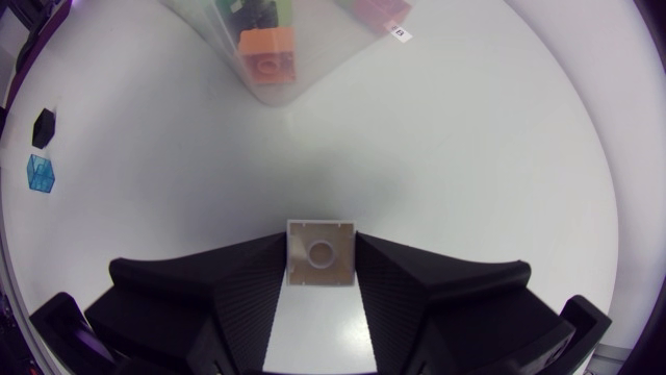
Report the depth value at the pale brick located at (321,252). It's roughly 0.104 m from the lens.
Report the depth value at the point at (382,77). It's roughly 0.148 m from the lens.
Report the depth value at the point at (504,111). It's roughly 0.154 m from the lens.
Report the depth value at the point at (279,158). It's roughly 0.133 m from the lens.
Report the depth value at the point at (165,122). It's roughly 0.133 m from the lens.
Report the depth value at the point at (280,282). It's roughly 0.097 m from the lens.
